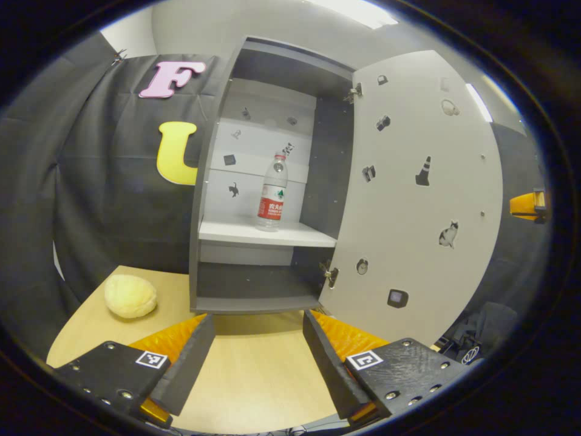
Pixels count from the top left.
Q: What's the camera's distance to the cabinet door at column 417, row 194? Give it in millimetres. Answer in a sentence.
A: The z-distance from the camera to the cabinet door at column 417, row 194 is 259 mm.
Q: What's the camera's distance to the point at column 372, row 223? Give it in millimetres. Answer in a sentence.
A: The z-distance from the camera to the point at column 372, row 223 is 353 mm.
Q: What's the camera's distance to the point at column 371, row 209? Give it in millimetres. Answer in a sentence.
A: The z-distance from the camera to the point at column 371, row 209 is 362 mm.
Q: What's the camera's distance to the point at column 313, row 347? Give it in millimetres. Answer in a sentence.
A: The z-distance from the camera to the point at column 313, row 347 is 104 mm.
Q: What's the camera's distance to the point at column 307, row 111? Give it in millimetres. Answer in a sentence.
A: The z-distance from the camera to the point at column 307, row 111 is 616 mm.
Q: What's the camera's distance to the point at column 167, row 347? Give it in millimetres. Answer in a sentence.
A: The z-distance from the camera to the point at column 167, row 347 is 70 mm.
